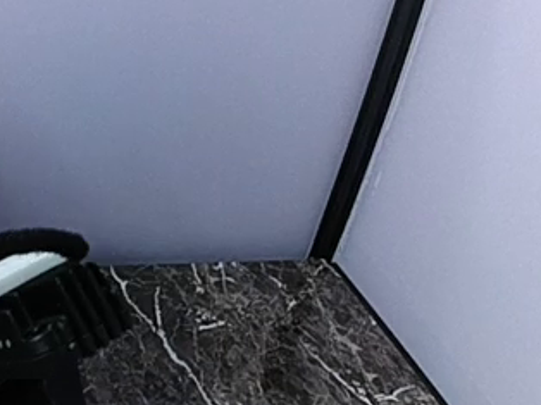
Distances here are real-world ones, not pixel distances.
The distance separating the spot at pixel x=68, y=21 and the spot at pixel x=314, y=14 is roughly 33 centimeters.
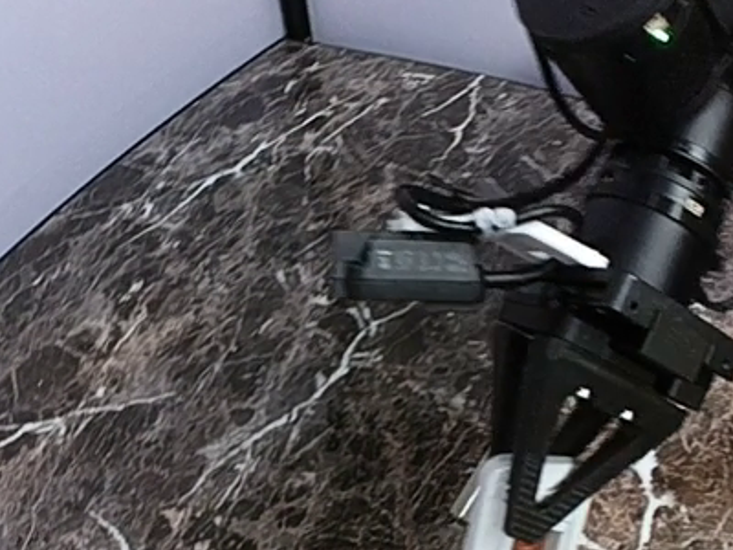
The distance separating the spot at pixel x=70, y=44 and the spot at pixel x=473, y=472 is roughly 58 centimeters.
